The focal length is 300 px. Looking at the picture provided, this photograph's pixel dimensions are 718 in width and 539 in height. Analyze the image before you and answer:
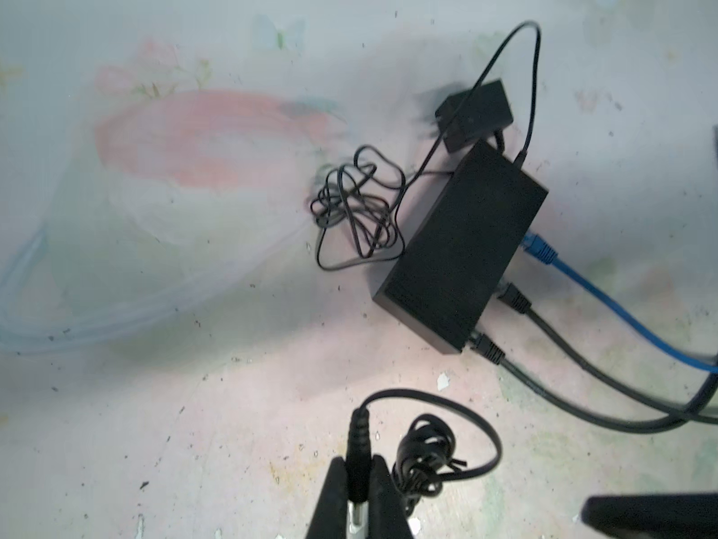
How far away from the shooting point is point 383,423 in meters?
0.21

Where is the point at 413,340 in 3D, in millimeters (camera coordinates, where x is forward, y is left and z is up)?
(224, -41, -51)

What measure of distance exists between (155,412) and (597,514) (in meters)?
0.23

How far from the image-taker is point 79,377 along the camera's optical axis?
183 mm

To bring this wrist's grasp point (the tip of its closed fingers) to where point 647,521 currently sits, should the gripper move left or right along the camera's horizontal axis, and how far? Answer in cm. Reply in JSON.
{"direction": "right", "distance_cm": 8.3}

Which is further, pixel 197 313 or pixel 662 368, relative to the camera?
pixel 662 368

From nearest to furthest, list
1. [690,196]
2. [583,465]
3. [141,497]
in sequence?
[141,497], [583,465], [690,196]

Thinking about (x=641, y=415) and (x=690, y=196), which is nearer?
(x=641, y=415)

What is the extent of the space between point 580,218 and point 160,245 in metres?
0.34

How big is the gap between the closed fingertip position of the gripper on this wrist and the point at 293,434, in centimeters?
12.2

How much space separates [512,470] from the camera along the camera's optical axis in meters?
0.21

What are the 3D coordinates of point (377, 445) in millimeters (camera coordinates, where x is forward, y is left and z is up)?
(202, -13, -115)

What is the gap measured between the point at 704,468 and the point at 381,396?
282 mm

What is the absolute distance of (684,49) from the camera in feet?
1.14

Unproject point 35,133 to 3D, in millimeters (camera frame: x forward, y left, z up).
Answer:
(214, 223, 88)

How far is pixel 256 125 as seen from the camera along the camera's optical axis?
242 mm

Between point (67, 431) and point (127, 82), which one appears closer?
point (67, 431)

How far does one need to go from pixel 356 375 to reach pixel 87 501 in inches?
6.94

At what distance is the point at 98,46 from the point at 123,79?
0.03m

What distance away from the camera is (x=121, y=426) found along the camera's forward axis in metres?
0.18

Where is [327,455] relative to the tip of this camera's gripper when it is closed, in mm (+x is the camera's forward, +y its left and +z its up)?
(106, 19, -60)

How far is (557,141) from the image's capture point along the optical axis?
29.1 cm

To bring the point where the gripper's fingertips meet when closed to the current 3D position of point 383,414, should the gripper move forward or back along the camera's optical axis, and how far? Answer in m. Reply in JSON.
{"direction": "forward", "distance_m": 0.118}

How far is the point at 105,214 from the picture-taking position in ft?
0.68

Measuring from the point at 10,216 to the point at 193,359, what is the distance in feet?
0.48

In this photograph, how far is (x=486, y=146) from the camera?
23.8 cm

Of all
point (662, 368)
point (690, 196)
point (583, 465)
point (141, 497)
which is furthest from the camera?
point (690, 196)
